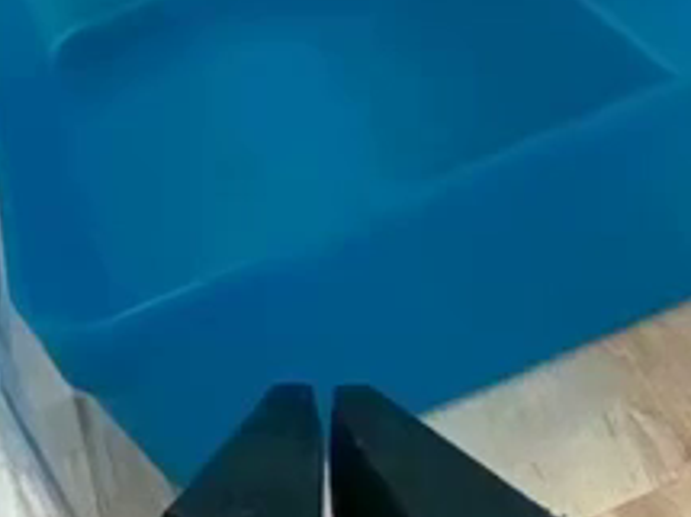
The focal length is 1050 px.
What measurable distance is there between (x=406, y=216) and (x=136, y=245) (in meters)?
0.132

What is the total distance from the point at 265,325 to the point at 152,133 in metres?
0.164

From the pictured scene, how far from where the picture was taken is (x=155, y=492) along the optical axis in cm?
23.2

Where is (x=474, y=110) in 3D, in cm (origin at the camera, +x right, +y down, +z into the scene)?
(3.7, -4.4, 31.0)

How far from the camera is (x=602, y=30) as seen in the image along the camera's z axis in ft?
1.062

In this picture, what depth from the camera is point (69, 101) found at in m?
0.368

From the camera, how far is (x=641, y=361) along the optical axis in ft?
0.762

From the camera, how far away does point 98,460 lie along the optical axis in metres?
0.241

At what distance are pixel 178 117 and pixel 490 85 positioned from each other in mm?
103

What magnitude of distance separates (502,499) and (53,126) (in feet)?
0.921

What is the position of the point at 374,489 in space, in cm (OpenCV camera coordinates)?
(0.2, 1.8, 8.3)

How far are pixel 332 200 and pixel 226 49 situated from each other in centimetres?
10.2

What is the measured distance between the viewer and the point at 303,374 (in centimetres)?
20.8

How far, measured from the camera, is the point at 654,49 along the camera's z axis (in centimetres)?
30.9

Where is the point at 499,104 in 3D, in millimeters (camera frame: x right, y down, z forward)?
(44, -45, 310)

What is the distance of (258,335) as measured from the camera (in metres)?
0.196

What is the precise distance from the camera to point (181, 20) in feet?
1.284
